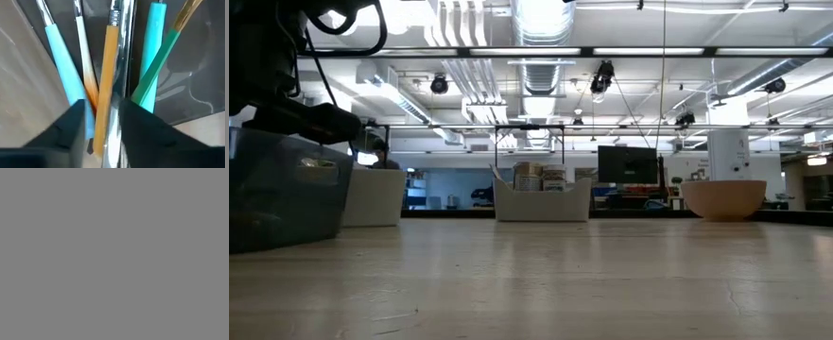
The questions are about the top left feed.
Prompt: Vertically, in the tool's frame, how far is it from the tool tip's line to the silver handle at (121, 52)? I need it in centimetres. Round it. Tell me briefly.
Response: Roughly 3 centimetres up.

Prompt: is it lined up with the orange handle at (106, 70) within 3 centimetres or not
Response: yes

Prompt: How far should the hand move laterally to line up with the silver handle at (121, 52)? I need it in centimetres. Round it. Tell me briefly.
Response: From here, 1 centimetre to the right.

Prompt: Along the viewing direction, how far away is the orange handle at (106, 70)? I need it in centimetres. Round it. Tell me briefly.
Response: Approximately 12 centimetres.

